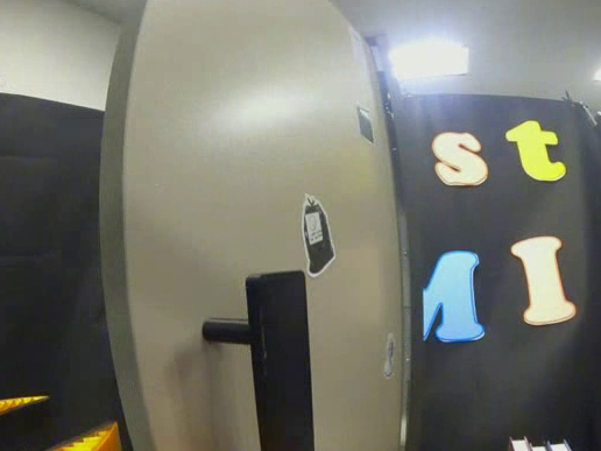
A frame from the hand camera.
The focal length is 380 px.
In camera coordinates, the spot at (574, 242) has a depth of 87cm.
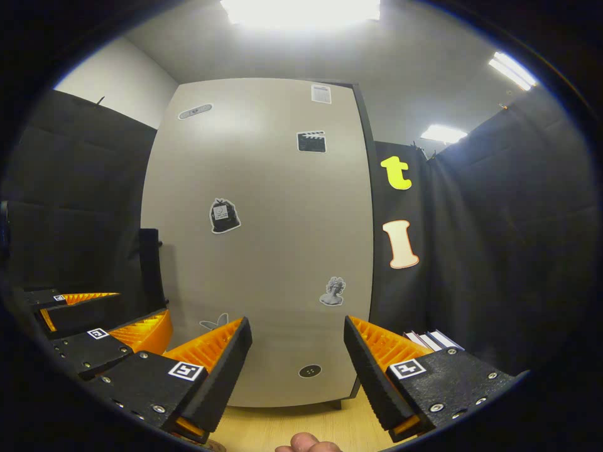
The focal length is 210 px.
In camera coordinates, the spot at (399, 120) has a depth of 145cm.
